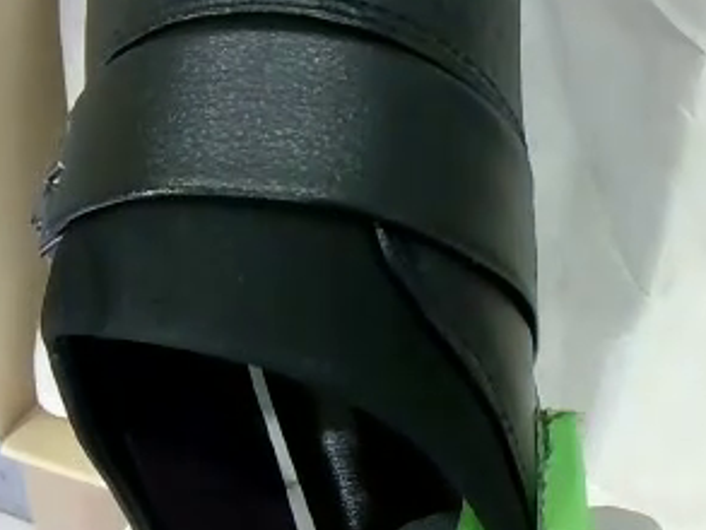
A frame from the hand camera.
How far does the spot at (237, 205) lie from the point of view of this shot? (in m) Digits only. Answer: 0.102
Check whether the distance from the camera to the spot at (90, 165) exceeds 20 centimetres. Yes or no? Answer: No
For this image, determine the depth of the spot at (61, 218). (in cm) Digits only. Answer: 11.5
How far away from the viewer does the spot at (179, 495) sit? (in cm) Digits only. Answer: 14.4
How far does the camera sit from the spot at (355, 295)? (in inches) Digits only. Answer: 4.1
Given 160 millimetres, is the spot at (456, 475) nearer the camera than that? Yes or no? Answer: Yes
